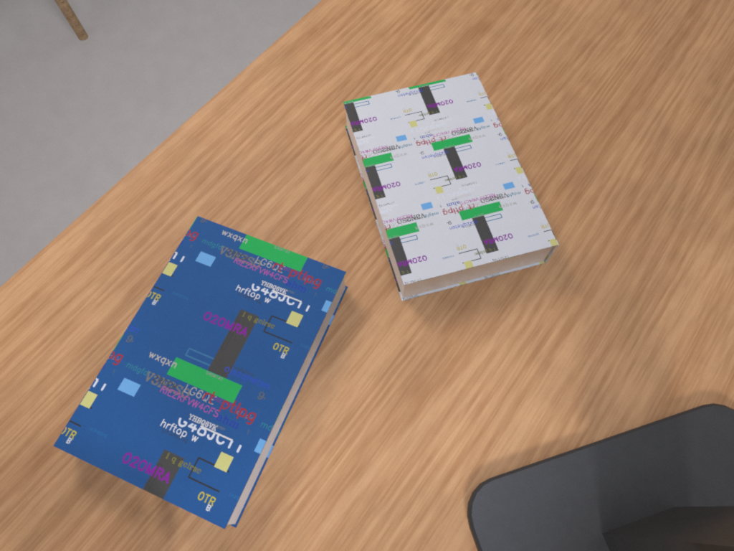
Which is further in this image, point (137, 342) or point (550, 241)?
point (550, 241)

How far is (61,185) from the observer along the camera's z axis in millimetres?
1322

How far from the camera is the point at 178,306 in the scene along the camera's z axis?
15.79 inches

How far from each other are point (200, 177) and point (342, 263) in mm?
161

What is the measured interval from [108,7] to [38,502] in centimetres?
164.0

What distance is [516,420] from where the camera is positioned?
0.394 m

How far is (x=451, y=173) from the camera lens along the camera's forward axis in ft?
1.455

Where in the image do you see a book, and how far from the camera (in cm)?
[445, 186], 43.9 cm

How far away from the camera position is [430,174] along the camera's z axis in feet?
1.455

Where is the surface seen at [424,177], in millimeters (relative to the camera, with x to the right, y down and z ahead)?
(49, -82, 442)

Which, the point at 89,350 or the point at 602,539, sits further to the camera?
the point at 89,350

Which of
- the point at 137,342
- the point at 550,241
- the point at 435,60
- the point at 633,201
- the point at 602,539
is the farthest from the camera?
the point at 435,60

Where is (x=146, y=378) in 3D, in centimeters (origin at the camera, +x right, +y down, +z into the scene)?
(-15.9, 7.4, 37.9)

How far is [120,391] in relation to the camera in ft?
1.231

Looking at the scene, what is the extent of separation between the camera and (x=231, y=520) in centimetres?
35.4

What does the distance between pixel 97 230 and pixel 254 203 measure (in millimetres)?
139

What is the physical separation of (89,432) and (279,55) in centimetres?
39.7

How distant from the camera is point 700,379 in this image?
15.93 inches
